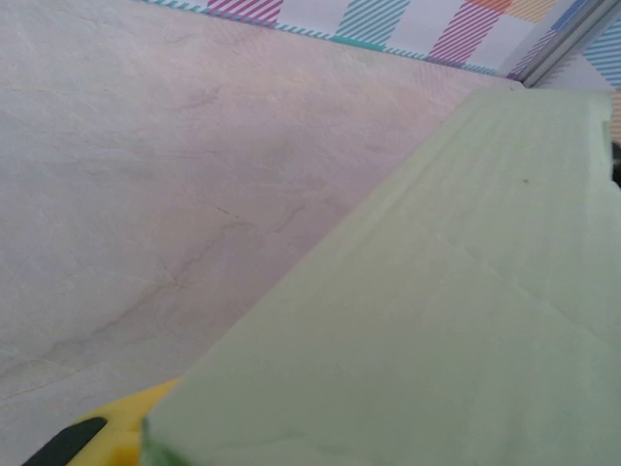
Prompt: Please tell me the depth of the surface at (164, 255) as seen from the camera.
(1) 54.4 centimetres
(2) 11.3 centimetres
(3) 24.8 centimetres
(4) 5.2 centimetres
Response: (3)

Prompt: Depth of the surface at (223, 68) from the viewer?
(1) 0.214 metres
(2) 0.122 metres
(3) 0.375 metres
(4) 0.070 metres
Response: (3)

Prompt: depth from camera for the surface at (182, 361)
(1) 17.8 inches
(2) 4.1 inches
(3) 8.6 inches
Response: (3)

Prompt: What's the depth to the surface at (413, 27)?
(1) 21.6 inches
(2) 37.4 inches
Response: (1)

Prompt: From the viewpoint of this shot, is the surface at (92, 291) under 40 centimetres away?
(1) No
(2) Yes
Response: (2)

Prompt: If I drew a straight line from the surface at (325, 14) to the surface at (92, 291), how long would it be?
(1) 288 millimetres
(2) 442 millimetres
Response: (2)

